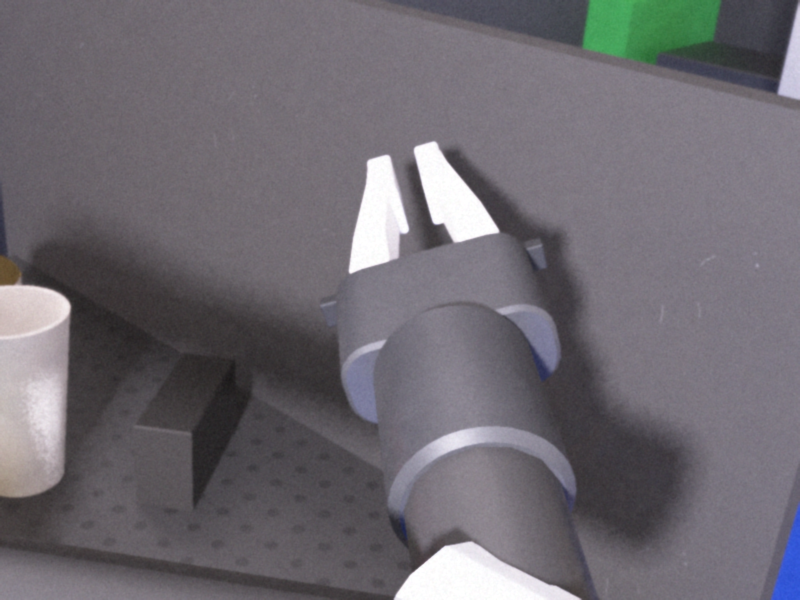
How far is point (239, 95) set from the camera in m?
0.674

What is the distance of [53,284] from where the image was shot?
2.938ft

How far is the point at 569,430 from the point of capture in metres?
0.570

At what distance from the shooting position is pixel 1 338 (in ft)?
1.888

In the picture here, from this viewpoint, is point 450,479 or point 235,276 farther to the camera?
point 235,276

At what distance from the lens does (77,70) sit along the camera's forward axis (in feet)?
2.596

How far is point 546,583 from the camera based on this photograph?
241mm

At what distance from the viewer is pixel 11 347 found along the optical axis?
57.9 centimetres

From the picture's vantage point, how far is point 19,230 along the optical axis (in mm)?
924

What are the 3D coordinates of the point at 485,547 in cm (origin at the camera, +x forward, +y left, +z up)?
(25.1, -2.0, -5.9)

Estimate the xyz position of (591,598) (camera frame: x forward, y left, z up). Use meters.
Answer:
(0.248, -0.045, -0.070)

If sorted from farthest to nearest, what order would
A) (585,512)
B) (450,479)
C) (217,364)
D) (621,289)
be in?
(217,364) > (585,512) > (621,289) > (450,479)

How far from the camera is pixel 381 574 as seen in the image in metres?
0.594

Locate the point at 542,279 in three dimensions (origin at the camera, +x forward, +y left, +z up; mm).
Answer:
(553, -75, 11)

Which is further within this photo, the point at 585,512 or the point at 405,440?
the point at 585,512

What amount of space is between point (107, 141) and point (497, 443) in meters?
0.588

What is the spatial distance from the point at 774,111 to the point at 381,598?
12.09 inches

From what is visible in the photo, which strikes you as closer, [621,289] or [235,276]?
[621,289]

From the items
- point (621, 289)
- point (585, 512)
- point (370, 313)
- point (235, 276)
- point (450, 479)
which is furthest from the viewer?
point (235, 276)

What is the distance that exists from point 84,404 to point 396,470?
49.2 centimetres

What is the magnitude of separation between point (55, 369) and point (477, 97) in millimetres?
286

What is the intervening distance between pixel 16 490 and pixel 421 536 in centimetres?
43.4

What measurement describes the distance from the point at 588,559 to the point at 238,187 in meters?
0.327
